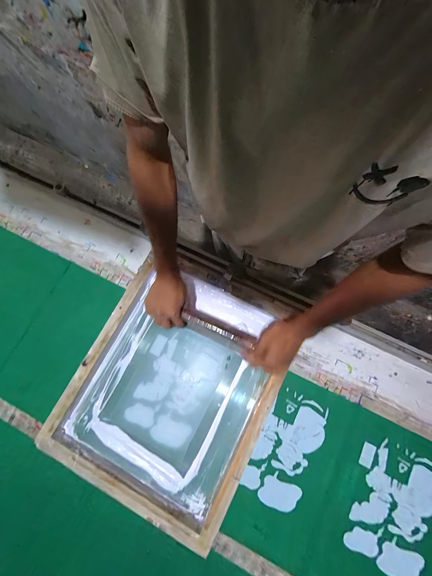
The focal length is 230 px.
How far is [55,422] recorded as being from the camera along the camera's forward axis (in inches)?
21.76

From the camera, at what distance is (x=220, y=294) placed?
2.038 feet

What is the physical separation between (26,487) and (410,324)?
6.307 feet

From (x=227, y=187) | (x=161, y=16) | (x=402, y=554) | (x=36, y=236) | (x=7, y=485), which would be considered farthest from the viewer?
(x=7, y=485)

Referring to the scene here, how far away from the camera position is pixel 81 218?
72.2cm

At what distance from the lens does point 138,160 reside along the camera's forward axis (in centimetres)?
37.9

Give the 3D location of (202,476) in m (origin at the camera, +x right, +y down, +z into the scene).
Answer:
(-0.032, 0.446, 0.550)

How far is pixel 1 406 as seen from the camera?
1.969 ft

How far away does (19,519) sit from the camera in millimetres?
834

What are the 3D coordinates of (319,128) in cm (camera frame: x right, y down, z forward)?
(7.8, -12.1, 17.6)

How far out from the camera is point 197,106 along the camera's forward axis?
230 mm

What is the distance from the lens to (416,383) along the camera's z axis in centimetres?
58.7

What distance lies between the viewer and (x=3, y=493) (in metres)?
0.85

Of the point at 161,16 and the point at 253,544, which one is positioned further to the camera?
the point at 253,544

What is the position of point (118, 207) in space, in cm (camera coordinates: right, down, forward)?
(-61.5, -51.2, 147.4)

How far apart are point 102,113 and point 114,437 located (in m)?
1.23

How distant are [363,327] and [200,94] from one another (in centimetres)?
64.6

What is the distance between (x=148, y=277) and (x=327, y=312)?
449 millimetres

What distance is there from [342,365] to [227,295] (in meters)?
0.35

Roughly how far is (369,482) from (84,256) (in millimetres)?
941

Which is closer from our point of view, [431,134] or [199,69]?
[431,134]

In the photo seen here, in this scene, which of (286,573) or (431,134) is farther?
(286,573)

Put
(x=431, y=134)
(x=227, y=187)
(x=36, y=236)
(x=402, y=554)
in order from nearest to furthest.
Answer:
(x=431, y=134), (x=227, y=187), (x=402, y=554), (x=36, y=236)
